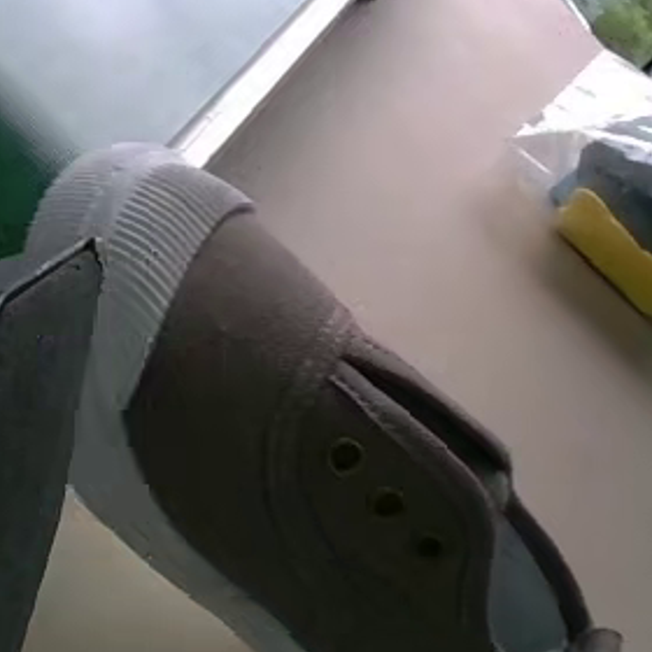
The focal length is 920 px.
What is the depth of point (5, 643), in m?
0.075
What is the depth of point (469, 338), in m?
0.341
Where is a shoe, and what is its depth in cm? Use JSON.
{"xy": [266, 455], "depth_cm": 13.6}
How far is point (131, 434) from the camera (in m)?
0.137
